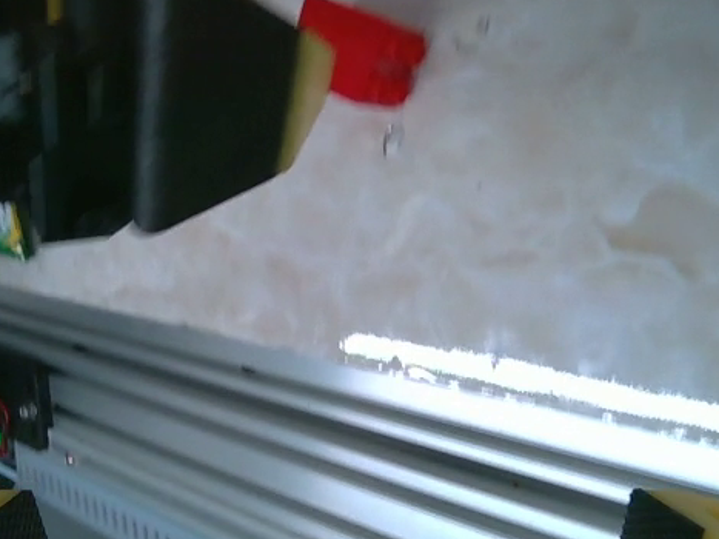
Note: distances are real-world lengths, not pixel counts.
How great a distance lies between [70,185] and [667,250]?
0.19 metres

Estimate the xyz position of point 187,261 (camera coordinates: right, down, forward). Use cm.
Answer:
(-9.6, -0.5, 33.3)

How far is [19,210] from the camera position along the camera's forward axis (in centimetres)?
39.8

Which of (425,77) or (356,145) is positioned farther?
(356,145)

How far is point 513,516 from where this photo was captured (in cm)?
25.5

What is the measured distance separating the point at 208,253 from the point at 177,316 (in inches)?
1.88

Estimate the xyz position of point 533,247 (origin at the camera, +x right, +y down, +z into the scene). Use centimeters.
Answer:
(6.6, -0.8, 23.3)

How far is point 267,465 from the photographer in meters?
0.33

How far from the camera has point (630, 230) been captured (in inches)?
8.43

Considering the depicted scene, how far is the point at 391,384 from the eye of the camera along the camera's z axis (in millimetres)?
280

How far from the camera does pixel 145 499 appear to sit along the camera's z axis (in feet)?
1.27

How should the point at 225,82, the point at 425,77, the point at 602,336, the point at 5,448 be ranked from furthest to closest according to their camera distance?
1. the point at 5,448
2. the point at 425,77
3. the point at 602,336
4. the point at 225,82

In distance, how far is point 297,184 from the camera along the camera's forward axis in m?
0.28

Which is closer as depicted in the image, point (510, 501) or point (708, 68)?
point (708, 68)

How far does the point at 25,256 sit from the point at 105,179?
324 mm

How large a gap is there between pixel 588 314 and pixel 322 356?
126mm

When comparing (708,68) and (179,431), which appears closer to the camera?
(708,68)

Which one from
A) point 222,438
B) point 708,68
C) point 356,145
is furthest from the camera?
point 222,438

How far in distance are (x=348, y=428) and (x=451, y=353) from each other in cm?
7.9

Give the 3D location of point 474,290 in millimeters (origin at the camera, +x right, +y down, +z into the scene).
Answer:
(46, 9, 248)

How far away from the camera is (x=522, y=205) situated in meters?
0.23

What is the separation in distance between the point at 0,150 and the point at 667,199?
19.6 centimetres

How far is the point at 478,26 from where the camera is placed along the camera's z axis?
23.1 cm
